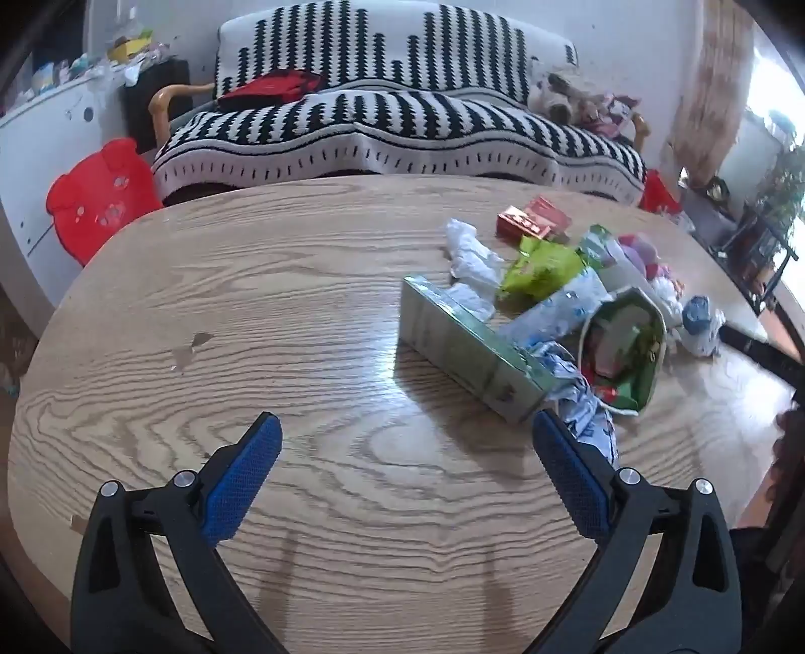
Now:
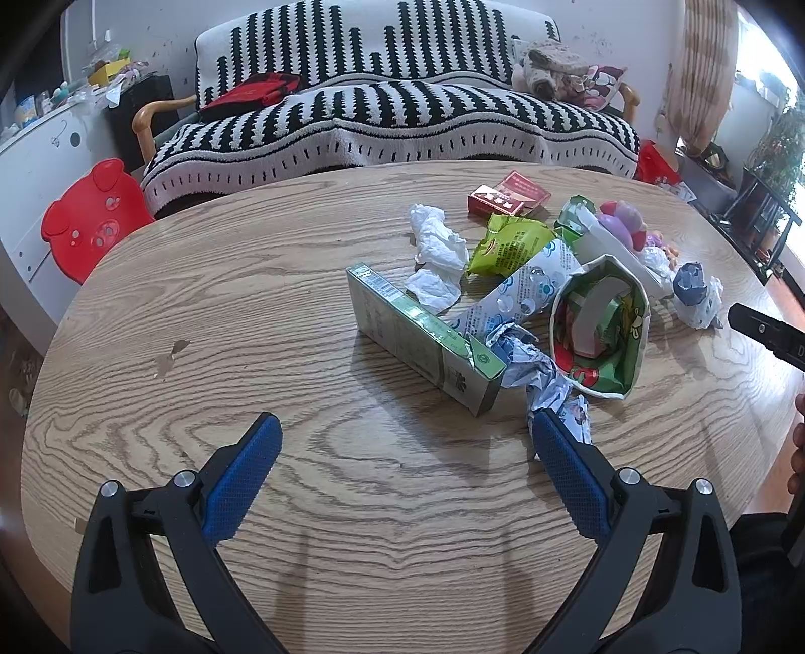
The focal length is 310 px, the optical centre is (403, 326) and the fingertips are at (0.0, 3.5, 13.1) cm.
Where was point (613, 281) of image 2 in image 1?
[636, 310]
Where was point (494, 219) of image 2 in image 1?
[525, 241]
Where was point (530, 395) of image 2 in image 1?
[563, 408]
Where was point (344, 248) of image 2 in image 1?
[379, 254]
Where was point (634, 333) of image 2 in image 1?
[651, 357]
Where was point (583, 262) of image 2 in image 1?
[610, 290]
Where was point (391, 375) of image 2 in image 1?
[433, 384]
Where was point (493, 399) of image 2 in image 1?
[532, 411]
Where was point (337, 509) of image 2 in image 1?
[381, 515]
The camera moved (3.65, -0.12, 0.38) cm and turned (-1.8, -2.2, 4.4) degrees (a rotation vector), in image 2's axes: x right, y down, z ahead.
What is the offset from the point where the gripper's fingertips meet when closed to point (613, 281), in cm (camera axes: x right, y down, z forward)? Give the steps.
Match in image 1: (636, 310)
Lens distortion: too large to triangulate
Depth ≈ 16.4 cm
Right of the camera ≈ 13.5 cm
Down from the camera ≈ -2.9 cm
From the fingertips = (right, down, depth) − fingertips = (13.5, -2.9, 16.4) − (0.0, 3.5, 13.1) = (13.5, -6.4, 3.3) cm
Between the fingers? no
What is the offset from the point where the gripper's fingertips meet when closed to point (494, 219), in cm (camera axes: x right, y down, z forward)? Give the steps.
Match in image 1: (525, 241)
Lens distortion: too large to triangulate
Depth ≈ 25.5 cm
Right of the camera ≈ 8.0 cm
Down from the camera ≈ -9.5 cm
From the fingertips = (right, down, depth) − fingertips = (8.0, -9.5, 25.5) − (0.0, 3.5, 13.1) = (8.0, -13.0, 12.4) cm
Between the fingers? no
